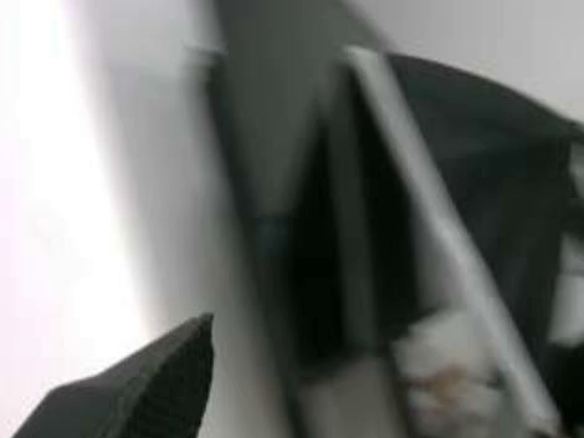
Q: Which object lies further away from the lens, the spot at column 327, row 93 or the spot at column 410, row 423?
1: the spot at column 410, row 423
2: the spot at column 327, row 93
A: 1: the spot at column 410, row 423
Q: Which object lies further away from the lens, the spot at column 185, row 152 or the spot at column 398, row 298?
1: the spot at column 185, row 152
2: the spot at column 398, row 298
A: 2: the spot at column 398, row 298
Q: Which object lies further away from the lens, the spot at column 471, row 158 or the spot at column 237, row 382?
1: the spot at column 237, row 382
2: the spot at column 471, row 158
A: 2: the spot at column 471, row 158
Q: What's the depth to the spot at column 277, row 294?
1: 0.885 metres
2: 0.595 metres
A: 1: 0.885 metres
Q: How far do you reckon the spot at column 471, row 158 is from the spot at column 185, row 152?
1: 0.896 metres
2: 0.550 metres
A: 2: 0.550 metres
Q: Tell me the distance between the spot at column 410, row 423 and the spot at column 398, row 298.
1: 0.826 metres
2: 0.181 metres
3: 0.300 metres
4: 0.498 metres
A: 3: 0.300 metres
